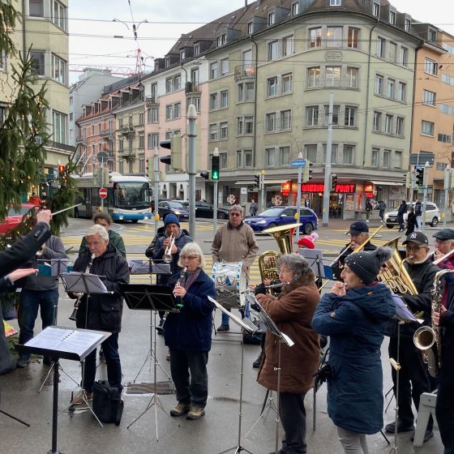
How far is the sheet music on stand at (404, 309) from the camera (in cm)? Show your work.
Edges: (392, 293), (419, 323)
True size ≈ 31.6 cm
Size in pixels = √((419 - 392)² + (323 - 293)²) = 40 px
Focal length ≈ 560 px
Depth = focal length × true size / size in pixels = 560 × 31.6 / 40 = 442.4 cm
